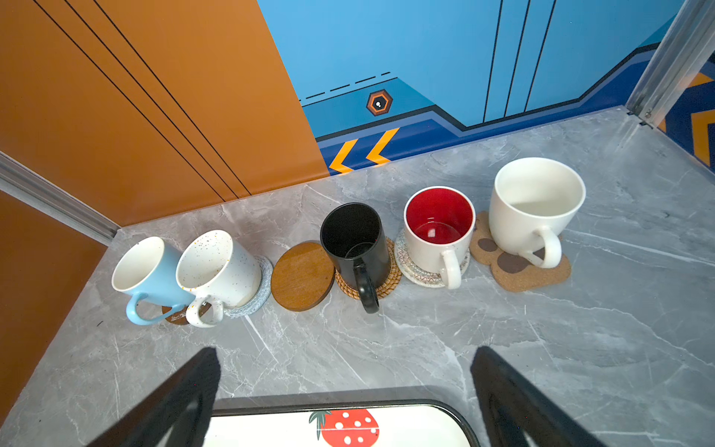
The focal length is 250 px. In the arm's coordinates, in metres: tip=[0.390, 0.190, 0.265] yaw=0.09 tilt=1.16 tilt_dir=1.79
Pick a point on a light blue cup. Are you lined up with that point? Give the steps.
Light blue cup: pixel (155, 278)
Where the gripper would land if lowered straight down: (408, 403)
Offset right in the image: about -0.325 m
Offset up in the image: about 0.141 m
Image right, in the arm's axes = (cos(yaw), sin(yaw)) = (cos(0.09), sin(0.09)) = (0.996, 0.090)
Image up, in the arm's axes = (-sin(yaw), cos(yaw)) = (-0.090, 0.996)
Move = offset right * image right + offset up * image up = -0.325 * (0.996, 0.090) + 0.141 * (-0.090, 0.996) = (-0.336, 0.111) m
Target = tip + move = (0.390, 0.190) + (-0.336, 0.111) = (0.054, 0.301) m
Length of the move = sqrt((-0.336)^2 + 0.111^2) = 0.354 m
Lined up (within 0.02 m)? 0.354 >= 0.02, so no
